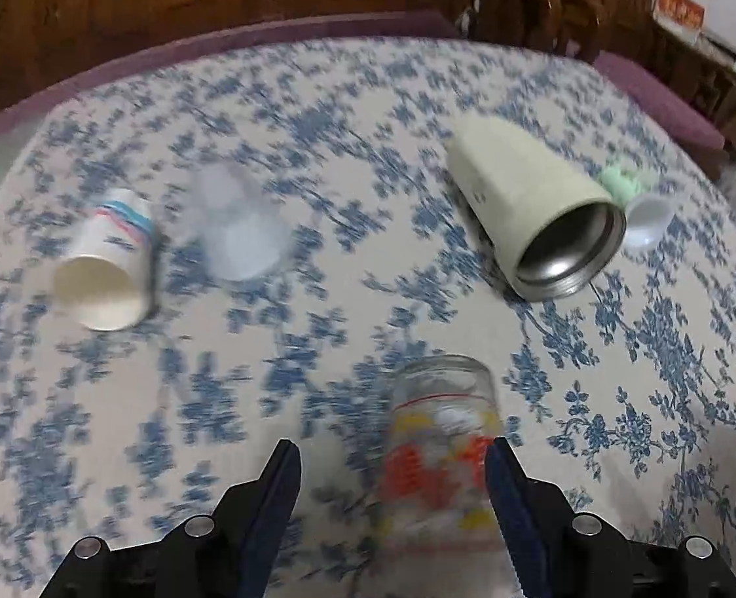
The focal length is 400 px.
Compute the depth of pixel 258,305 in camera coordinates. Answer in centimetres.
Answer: 25.7 centimetres.
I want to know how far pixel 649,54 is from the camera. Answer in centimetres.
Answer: 106.1 centimetres.
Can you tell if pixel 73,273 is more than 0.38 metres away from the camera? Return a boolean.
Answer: False
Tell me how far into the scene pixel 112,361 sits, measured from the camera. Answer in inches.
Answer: 9.0 inches.
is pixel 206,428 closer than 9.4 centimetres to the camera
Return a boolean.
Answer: False
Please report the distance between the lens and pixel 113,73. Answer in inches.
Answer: 32.2 inches.
